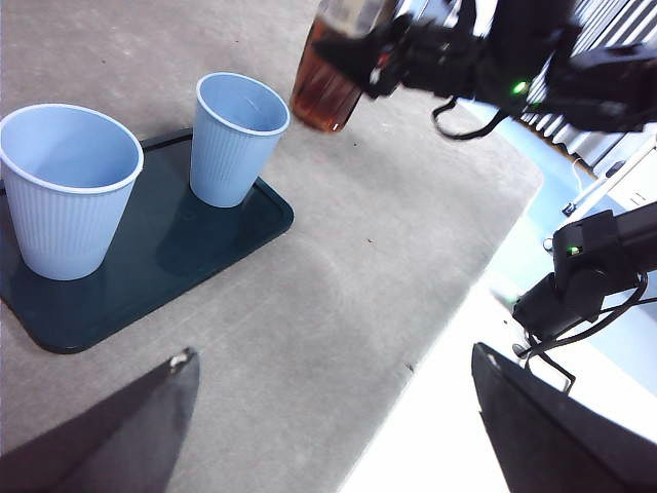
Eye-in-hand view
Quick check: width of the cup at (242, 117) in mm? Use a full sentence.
Width-wise, the cup at (242, 117) comes in at 74 mm.
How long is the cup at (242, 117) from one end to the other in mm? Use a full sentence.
Measured end to end, the cup at (242, 117) is approximately 124 mm.
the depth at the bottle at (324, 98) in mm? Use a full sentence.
The bottle at (324, 98) lies at roughly 563 mm from the camera.
